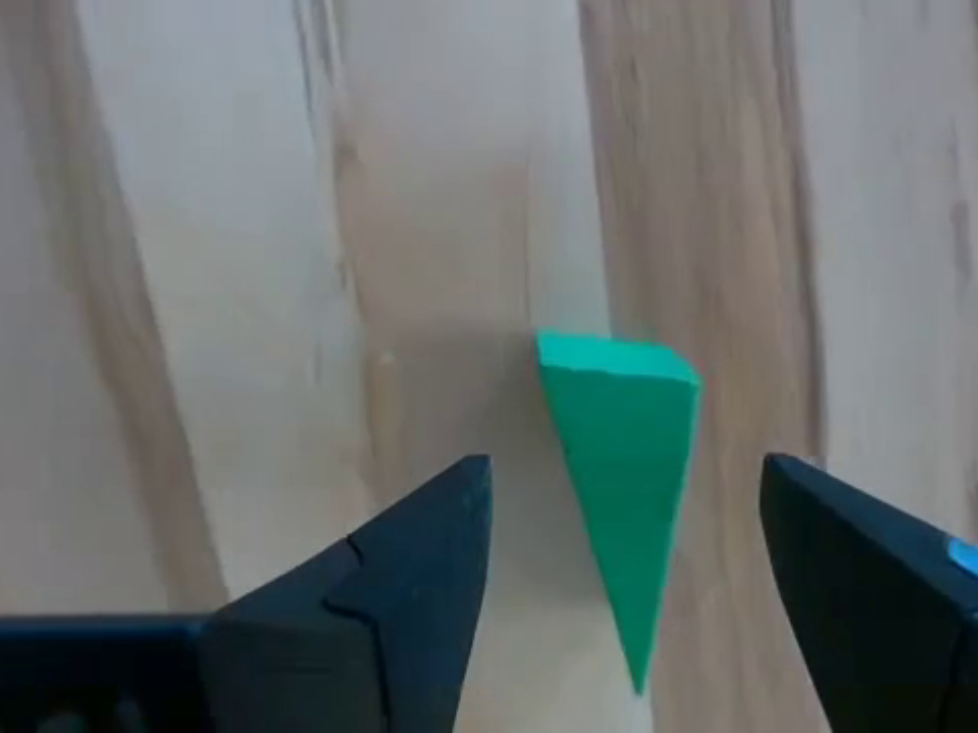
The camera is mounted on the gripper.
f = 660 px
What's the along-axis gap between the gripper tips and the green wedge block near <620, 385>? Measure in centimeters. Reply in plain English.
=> The approach-axis offset between the TCP and the green wedge block near <620, 385> is 0.8 cm.
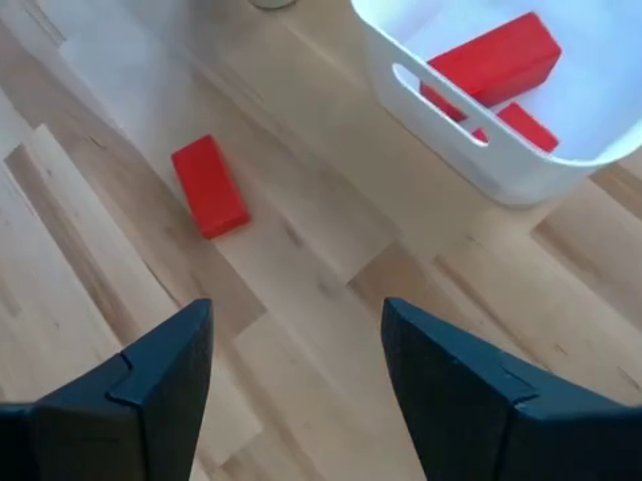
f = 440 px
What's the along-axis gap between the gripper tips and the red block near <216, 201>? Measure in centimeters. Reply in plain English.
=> The approach-axis offset between the TCP and the red block near <216, 201> is 16.7 cm.
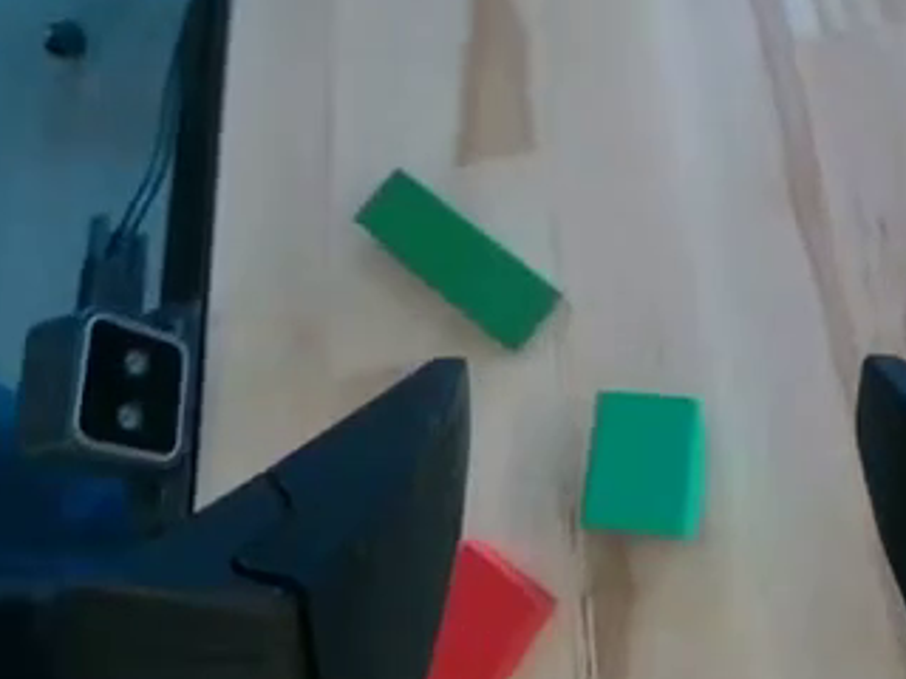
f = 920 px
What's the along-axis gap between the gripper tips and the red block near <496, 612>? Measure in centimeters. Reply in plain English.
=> The approach-axis offset between the TCP and the red block near <496, 612> is 10.7 cm.
